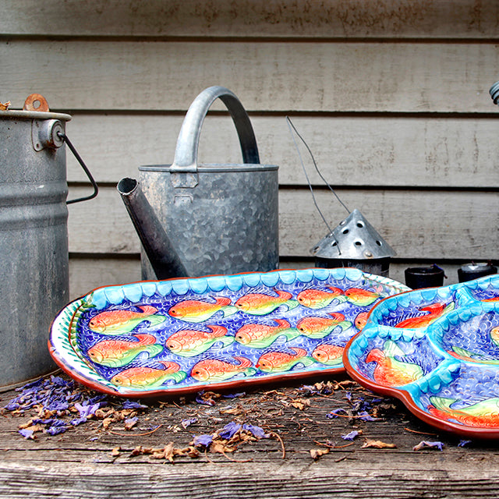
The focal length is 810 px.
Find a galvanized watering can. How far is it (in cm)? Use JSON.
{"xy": [207, 203], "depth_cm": 113.9}
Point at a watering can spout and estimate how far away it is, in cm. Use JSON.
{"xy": [150, 231], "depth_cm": 106.6}
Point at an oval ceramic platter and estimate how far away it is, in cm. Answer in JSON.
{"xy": [214, 330], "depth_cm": 102.5}
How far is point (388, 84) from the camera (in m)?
1.442
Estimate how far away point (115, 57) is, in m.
1.452
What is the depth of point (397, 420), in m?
0.851
